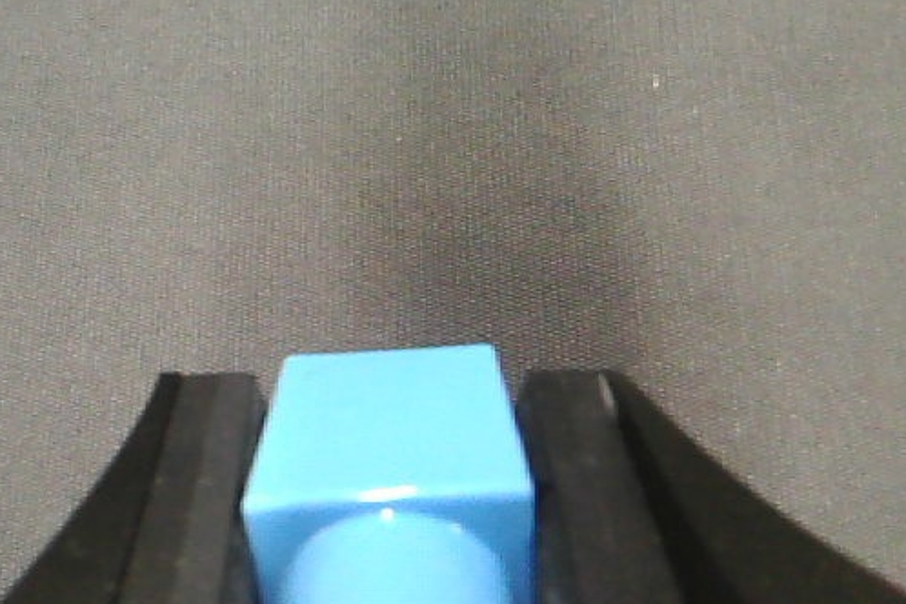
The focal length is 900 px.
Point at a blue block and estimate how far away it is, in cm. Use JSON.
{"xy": [390, 497], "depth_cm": 8.5}
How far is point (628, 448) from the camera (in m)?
0.092
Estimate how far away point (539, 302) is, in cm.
29.9
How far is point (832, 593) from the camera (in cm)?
6.8
